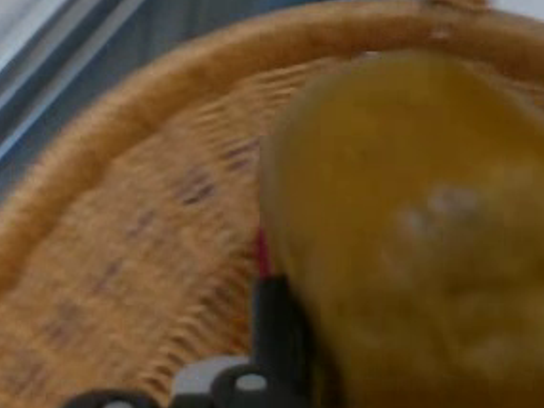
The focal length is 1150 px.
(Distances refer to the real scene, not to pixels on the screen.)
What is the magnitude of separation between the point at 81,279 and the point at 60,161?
4.1 centimetres

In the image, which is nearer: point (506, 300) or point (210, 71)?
point (506, 300)

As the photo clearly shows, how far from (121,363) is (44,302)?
34mm

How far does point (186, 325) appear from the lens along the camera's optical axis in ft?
1.366

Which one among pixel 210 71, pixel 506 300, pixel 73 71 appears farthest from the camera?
pixel 73 71

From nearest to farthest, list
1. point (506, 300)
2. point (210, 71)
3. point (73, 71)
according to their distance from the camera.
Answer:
point (506, 300)
point (210, 71)
point (73, 71)

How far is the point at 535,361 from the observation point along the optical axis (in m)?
0.159

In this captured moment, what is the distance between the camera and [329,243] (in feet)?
0.543

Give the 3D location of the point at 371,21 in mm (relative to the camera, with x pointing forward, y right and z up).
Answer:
(373, 32, 59)

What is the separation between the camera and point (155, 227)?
0.403 meters

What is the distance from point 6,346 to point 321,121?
0.236 m

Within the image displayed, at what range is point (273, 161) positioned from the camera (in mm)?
180

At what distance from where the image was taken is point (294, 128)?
179 mm

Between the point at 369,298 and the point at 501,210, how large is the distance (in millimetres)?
22

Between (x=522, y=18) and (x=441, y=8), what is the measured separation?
0.025m

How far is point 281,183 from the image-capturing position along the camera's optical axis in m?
0.176

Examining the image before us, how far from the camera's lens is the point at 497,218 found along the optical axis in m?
0.160

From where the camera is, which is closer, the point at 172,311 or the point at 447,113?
the point at 447,113

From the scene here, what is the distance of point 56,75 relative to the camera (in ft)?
1.621

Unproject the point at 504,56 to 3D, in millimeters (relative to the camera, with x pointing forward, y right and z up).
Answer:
(369, 74, 47)

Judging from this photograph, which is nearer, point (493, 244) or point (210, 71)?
point (493, 244)

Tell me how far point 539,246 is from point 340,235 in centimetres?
2.7

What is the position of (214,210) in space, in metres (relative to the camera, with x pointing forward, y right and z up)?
(0.415, -0.021, -0.002)
